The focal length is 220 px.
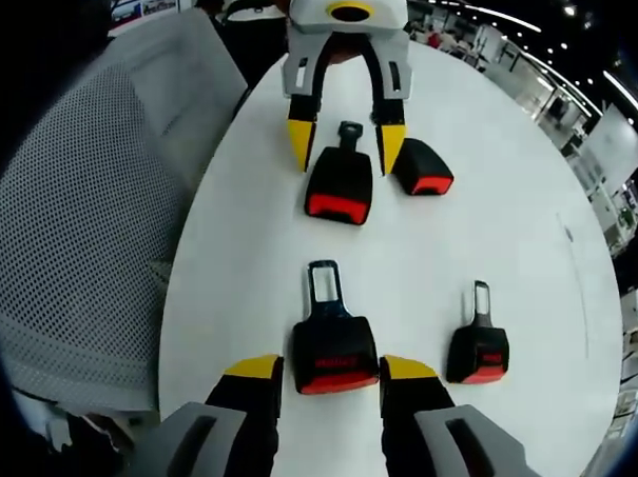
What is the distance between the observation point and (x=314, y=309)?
0.139 m

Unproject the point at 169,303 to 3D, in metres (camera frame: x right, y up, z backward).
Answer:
(-0.121, -0.051, -0.146)

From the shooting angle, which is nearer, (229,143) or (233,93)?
(229,143)

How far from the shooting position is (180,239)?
0.173m

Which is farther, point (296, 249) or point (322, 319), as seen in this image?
point (296, 249)

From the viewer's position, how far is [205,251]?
17.1 centimetres

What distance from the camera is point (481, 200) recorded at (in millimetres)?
234

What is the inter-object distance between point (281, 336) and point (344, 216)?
0.348 ft

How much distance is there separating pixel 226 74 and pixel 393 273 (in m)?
0.374

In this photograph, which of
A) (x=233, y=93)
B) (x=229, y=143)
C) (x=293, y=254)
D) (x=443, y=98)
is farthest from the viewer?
(x=443, y=98)

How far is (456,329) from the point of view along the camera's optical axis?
154 mm

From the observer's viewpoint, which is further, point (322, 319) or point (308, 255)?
point (308, 255)

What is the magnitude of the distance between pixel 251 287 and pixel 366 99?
340mm

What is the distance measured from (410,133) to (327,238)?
220 mm

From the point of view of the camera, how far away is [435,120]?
31.9 cm

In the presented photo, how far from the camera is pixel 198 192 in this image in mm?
199

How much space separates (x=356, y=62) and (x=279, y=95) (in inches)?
11.89

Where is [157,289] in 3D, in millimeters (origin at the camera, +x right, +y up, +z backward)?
(-153, -45, -168)

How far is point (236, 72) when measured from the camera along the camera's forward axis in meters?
0.286

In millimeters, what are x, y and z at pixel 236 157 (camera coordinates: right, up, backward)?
(-90, 90, -225)

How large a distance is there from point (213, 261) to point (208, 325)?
52 millimetres

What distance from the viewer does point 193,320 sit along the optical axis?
5.62 inches

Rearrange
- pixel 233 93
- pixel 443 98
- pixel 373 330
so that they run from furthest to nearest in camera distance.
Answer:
pixel 443 98
pixel 233 93
pixel 373 330
